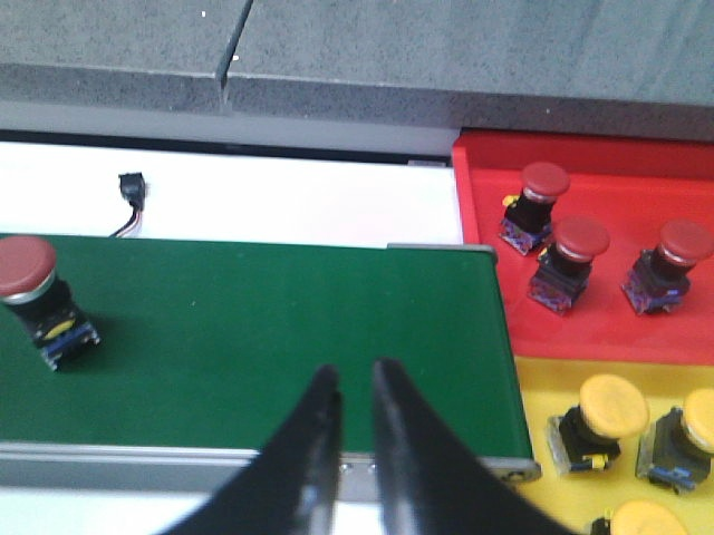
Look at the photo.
<question>Is the yellow button at pixel (614, 406) small enough across to fit a 7.7 cm opening? Answer yes or no.</question>
<answer>yes</answer>
